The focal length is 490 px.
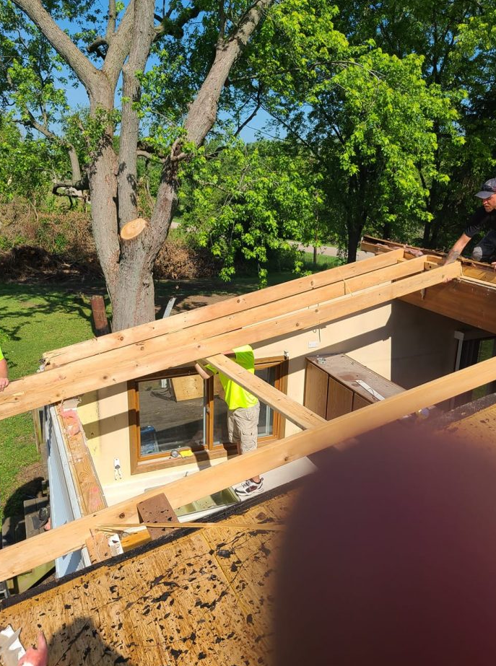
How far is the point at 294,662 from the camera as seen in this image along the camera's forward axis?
1.43m

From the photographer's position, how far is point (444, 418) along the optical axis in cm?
255

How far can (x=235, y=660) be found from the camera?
1489mm

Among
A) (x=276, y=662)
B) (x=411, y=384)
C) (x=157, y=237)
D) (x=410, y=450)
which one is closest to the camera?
(x=276, y=662)

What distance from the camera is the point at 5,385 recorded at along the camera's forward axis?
401 cm

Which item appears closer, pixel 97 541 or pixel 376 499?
pixel 376 499

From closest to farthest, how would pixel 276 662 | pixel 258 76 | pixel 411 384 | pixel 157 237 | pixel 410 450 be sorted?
pixel 276 662, pixel 410 450, pixel 411 384, pixel 157 237, pixel 258 76

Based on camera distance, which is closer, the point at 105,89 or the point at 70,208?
the point at 105,89

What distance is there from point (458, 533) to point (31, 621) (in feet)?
4.81

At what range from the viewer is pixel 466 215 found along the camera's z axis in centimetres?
1835

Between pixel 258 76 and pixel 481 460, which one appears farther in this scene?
pixel 258 76

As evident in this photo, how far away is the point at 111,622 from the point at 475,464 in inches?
62.9

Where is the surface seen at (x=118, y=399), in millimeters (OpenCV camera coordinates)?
(-1679, 862, 6451)

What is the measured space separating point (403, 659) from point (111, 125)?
1159cm

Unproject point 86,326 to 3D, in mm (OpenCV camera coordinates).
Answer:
(-6000, -248, 18389)

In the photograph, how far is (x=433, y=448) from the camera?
2.20 m

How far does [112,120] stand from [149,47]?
171 cm

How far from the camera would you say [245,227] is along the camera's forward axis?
16707 mm

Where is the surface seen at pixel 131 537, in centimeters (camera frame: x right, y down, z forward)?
(-96, 169, 411)

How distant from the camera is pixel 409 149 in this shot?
1271cm

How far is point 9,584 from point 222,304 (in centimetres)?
428

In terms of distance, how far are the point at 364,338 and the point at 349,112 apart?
8.21m

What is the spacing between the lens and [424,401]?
3.28 meters
